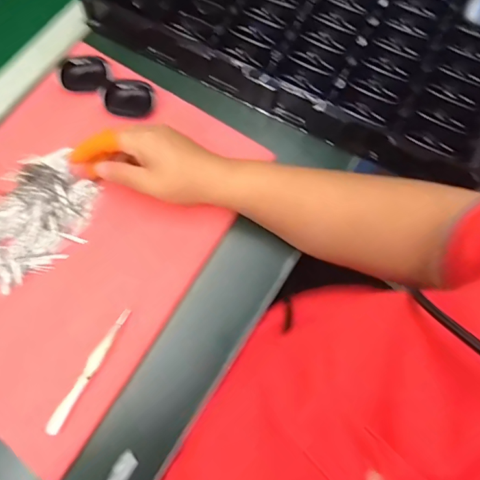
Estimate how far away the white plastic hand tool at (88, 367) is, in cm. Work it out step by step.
Edge pixels: (127, 309), (48, 435)
Real size parallel to the image plane ~ 12.6 cm
Size in pixels = sqrt((127 - 48)**2 + (435 - 309)**2) = 149 px
Focal length ~ 420 px
Distance = focal length * real size / size in pixels = 420 * 12.6 / 149 = 35.5 cm
